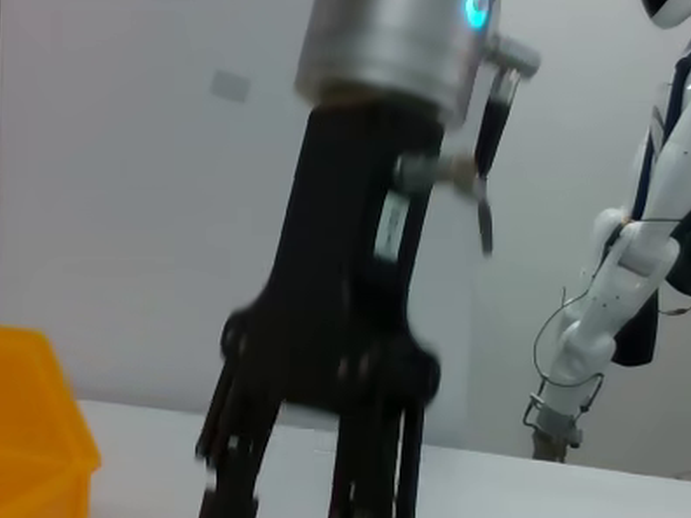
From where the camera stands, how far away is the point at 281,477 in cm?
70.0

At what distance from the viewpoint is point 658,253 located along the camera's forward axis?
74.21 inches

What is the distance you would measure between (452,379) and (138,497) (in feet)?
0.954

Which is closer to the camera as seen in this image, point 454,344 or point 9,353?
point 9,353

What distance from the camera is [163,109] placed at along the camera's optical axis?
0.840m

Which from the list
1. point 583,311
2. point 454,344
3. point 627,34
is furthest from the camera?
point 627,34

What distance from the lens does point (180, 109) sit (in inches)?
33.01

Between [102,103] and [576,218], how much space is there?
178.4cm

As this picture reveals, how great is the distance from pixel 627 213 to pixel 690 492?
138.5 centimetres

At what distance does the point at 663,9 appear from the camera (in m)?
1.998

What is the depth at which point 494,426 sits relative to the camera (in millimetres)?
2554

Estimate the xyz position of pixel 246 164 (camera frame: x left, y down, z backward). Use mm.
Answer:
(78, -75, -836)

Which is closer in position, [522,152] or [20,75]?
[20,75]

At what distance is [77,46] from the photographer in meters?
0.843

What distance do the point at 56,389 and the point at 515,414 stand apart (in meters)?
2.124

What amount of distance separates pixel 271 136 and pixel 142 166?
0.108m

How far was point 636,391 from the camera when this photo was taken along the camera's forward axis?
2523 millimetres

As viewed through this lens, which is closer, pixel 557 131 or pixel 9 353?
pixel 9 353

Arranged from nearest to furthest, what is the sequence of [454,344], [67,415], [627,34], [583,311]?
[67,415] → [454,344] → [583,311] → [627,34]

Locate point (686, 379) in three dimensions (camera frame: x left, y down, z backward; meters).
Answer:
(-0.775, 0.276, -2.502)

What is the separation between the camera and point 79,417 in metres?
0.514

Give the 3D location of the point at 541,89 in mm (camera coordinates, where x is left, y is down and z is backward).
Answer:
(-442, -384, -2455)

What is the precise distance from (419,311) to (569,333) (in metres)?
1.201
